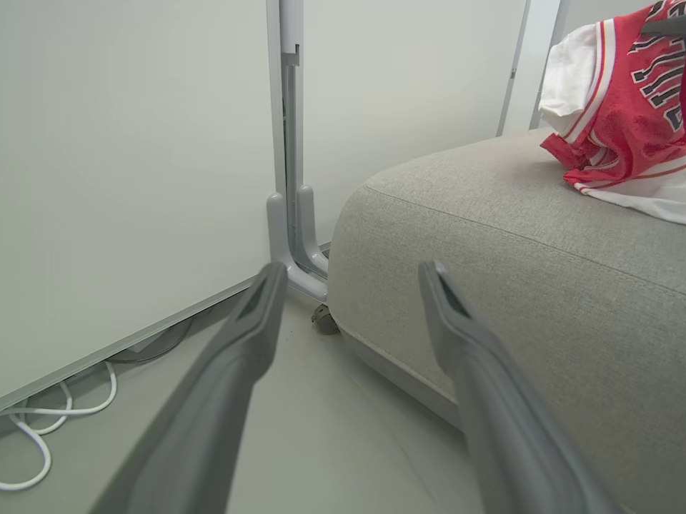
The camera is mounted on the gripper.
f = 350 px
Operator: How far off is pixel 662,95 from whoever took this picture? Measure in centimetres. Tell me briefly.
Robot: 30.8 cm or so.
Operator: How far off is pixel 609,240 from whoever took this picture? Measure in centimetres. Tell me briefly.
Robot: 29.9 cm or so.
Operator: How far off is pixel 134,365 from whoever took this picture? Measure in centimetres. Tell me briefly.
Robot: 62.8 cm or so.
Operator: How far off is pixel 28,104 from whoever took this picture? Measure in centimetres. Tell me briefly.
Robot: 38.5 cm or so.
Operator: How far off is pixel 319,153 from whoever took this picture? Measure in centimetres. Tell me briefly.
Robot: 74.8 cm or so.
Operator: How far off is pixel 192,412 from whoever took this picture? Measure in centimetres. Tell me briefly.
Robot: 6.3 cm or so.
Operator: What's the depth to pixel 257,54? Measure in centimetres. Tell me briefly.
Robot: 56.2 cm, roughly.
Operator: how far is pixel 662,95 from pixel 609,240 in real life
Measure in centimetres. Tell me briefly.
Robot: Roughly 16.0 cm in a straight line.
